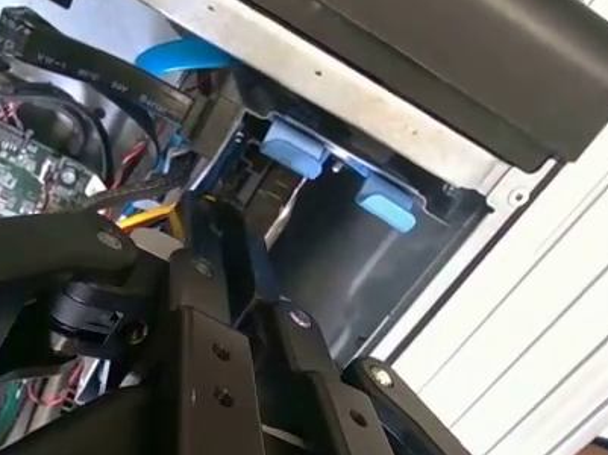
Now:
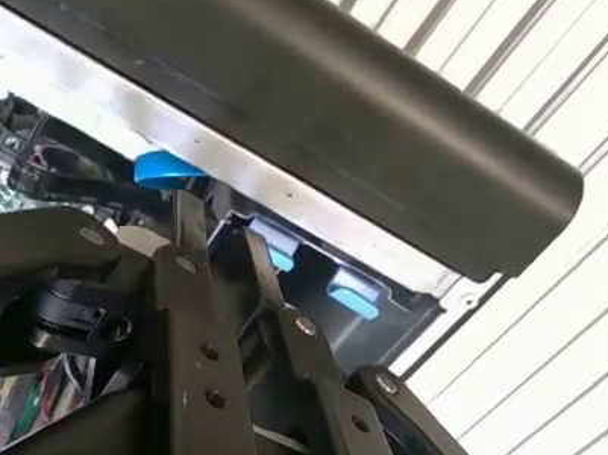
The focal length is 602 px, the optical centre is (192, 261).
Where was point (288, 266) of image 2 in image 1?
[315, 171]
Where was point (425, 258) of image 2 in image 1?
[471, 146]
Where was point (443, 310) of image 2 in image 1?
[490, 209]
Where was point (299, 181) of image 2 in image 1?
[330, 56]
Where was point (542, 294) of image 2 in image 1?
[545, 252]
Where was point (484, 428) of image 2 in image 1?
[491, 400]
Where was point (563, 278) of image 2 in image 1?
[566, 232]
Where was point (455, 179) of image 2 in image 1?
[505, 46]
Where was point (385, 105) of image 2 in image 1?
out of view
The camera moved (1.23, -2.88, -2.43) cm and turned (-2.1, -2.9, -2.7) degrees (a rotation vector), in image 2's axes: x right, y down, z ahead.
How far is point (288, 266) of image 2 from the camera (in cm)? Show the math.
Same point in image 1: (315, 171)
Lens distortion: small
Corrected for the turn = (315, 171) rotated by (2.1, 2.9, 2.7) degrees = (353, 154)
Parallax in y = 154 - 266 = -112 px
Pixels from centre = 154 - 261 = -107 px
Depth = (focal length * move down - pixels from centre * move ahead) / parallax = (602 * (-2.88) - (-107) * (-2.43)) / (-112) = (-1733.76 - 260.01) / (-112) = -1993.77 / (-112) = 17.8 cm
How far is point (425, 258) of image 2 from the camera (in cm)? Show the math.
Same point in image 1: (471, 146)
Lens distortion: small
Corrected for the turn = (471, 146) rotated by (2.1, 2.9, 2.7) degrees = (517, 134)
Parallax in y = 134 - 258 = -124 px
Pixels from centre = 134 - 261 = -127 px
Depth = (focal length * move down - pixels from centre * move ahead) / parallax = (602 * (-2.88) - (-127) * (-2.43)) / (-124) = (-1733.76 - 308.61) / (-124) = -2042.37 / (-124) = 16.5 cm
